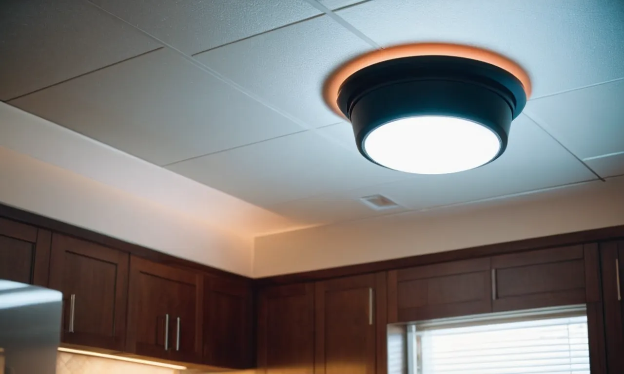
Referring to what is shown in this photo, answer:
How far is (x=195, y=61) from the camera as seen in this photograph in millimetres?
2428

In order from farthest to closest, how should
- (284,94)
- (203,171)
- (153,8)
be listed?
(203,171)
(284,94)
(153,8)

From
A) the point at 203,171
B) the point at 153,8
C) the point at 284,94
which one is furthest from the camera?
the point at 203,171

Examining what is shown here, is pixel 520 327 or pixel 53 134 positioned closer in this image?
pixel 53 134

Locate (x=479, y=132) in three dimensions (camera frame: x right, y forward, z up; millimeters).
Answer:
(522, 2496, 169)

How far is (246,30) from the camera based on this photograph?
2.24 m

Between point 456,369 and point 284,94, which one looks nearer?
point 284,94

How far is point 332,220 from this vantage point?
13.3 ft

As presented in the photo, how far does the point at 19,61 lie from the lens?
2.41 meters

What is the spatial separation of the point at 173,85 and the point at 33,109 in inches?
21.8

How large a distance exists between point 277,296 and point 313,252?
0.31m

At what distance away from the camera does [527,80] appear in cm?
250

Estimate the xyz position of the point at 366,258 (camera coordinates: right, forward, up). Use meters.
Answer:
(0.27, 4.02, -0.36)

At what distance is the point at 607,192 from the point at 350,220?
125cm

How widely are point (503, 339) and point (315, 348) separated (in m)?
0.93

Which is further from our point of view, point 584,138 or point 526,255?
point 526,255

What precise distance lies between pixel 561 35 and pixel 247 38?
0.88m

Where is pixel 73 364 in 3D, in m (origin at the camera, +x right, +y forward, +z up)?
(-1.12, 3.76, -0.83)

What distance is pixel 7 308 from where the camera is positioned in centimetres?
234

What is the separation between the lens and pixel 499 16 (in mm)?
2143

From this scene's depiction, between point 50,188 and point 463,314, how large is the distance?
189 cm

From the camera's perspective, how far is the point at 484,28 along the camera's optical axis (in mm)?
2207

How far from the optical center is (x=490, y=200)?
3625 millimetres
